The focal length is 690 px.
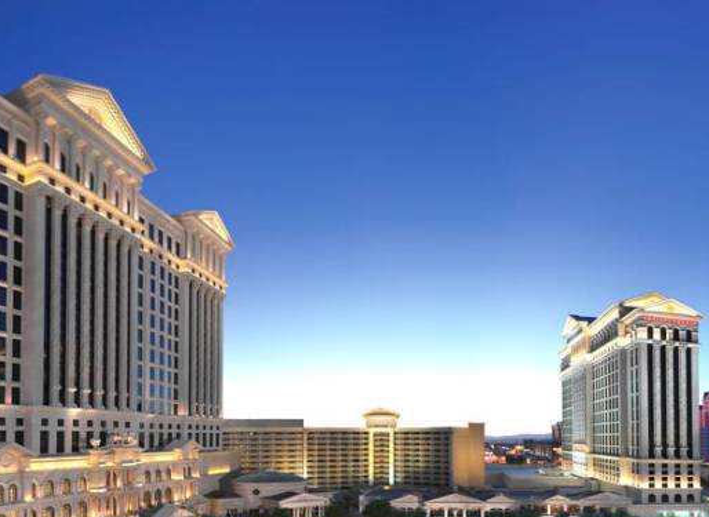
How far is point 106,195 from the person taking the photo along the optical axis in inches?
3116

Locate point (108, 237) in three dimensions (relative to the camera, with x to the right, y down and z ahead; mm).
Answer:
(-27052, -1619, 78659)

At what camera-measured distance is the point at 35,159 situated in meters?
68.7

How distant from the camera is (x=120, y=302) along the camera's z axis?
262 ft

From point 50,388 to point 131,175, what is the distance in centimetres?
2764

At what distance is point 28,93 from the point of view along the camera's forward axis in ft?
231

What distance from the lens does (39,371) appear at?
2570 inches

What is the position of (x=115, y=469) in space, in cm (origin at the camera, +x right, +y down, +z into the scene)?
(-2519, 2253, 7092)

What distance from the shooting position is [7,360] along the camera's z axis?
63.4 metres

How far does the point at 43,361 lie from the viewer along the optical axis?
66167 millimetres

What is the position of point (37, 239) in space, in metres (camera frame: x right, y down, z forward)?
(-29.77, -1.24, 67.44)

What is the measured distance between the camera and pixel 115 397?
7613 cm

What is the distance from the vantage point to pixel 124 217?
81.8 meters
